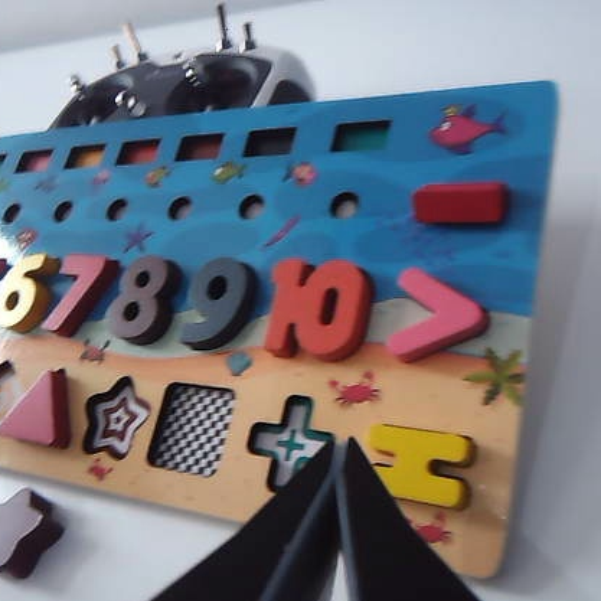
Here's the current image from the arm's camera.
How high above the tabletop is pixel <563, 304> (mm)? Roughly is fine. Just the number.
0
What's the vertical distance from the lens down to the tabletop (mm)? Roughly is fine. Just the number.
198
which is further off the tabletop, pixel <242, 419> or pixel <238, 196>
pixel <238, 196>
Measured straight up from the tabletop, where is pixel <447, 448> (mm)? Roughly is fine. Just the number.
25
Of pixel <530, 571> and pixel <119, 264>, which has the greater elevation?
pixel <119, 264>
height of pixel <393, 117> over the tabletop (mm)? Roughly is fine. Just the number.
60
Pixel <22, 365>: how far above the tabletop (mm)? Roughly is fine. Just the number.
24
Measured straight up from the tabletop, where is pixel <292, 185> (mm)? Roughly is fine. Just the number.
50
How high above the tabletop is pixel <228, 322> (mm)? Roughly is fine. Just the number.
38
